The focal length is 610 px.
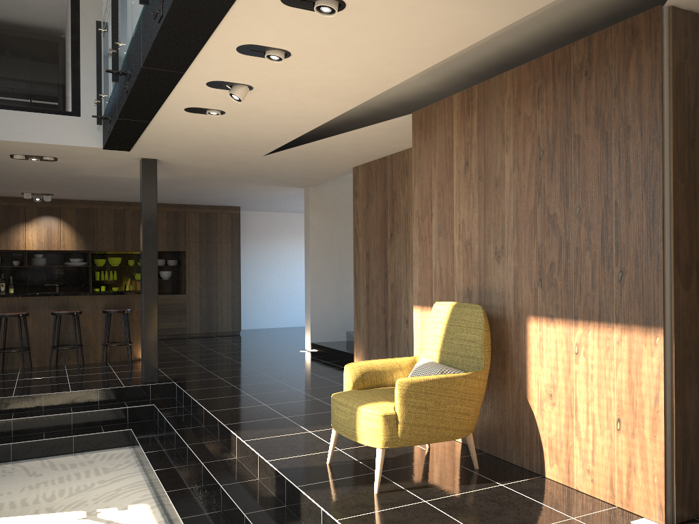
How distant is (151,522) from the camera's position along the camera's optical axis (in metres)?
4.52

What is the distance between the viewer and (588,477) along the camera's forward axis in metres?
3.55

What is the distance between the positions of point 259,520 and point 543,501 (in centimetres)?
168

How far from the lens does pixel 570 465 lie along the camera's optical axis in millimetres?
3677

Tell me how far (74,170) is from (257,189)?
2933mm

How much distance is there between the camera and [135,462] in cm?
597

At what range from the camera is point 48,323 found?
28.1ft

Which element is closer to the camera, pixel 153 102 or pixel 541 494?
pixel 541 494

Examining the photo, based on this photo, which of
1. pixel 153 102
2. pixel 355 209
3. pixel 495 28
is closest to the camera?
pixel 495 28

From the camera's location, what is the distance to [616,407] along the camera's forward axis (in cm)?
338

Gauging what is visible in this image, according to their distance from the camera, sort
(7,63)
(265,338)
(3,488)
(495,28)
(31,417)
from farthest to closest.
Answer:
(7,63) → (265,338) → (31,417) → (3,488) → (495,28)

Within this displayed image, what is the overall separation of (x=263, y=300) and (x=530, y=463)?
10473mm

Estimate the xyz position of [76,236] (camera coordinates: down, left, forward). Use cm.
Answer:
(-64, 514, 1137)

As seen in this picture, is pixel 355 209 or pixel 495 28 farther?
pixel 355 209

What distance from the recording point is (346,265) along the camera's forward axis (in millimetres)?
10061

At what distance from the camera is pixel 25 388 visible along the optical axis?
6948 millimetres

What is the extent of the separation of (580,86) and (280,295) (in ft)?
36.3

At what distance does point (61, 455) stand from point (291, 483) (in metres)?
3.58

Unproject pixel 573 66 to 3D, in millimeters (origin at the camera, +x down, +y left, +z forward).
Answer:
(-1223, -1346, 3632)

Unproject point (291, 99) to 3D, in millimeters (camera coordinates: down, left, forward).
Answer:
(-1358, 458, 4803)

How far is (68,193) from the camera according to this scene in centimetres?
1045

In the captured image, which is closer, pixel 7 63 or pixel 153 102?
pixel 153 102

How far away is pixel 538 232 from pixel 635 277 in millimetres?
770
